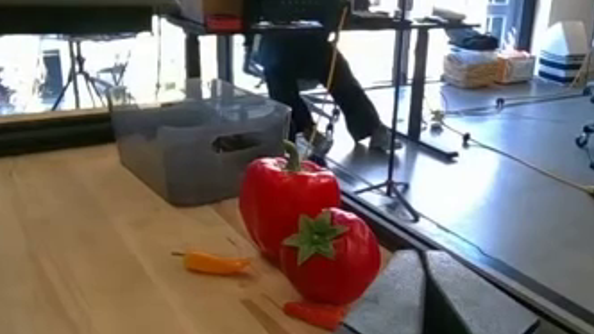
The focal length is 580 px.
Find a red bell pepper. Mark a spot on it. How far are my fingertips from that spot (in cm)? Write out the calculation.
Where the fingertips would meet: pixel (433, 276), depth ≈ 10.9 cm
Red bell pepper: pixel (290, 190), depth ≈ 45.0 cm
Ahead = object depth - fingertip depth = 45.0 - 10.9 = 34.1 cm
Right of the fingertips ≈ -7.8 cm
Down from the fingertips ≈ -0.9 cm
Straight-line distance = √(ahead² + right² + down²) = √(34.1² + (-7.8)² + (-0.9)²) = 35.0 cm
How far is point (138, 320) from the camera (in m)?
0.386
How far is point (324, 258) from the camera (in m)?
0.386
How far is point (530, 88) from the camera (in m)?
5.247
